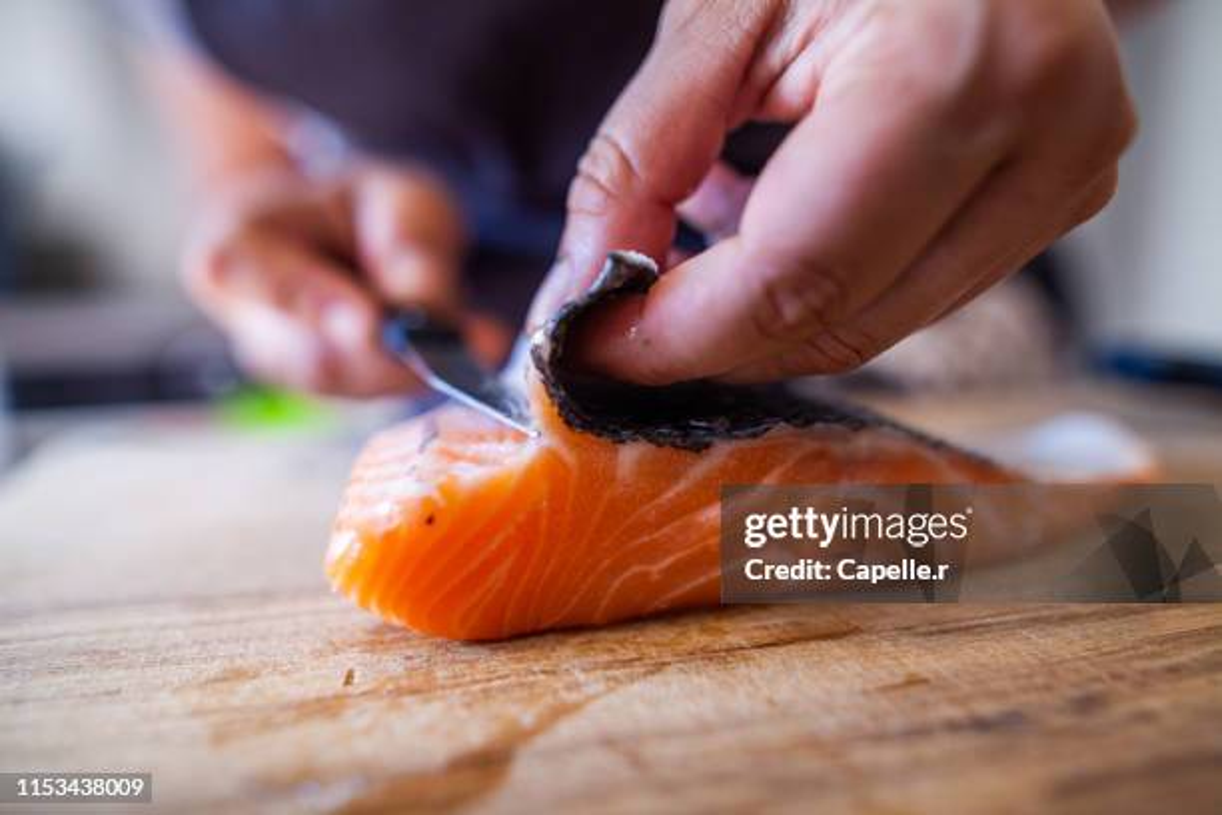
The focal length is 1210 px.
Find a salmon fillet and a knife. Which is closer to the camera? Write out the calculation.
Salmon fillet: pixel (590, 498), depth: about 21.8 cm
Knife: pixel (452, 366), depth: about 27.9 cm
Depths: 21.8 < 27.9
Closer to the camera: salmon fillet
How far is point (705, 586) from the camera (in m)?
0.228
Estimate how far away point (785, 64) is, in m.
0.201
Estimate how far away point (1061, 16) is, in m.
0.173
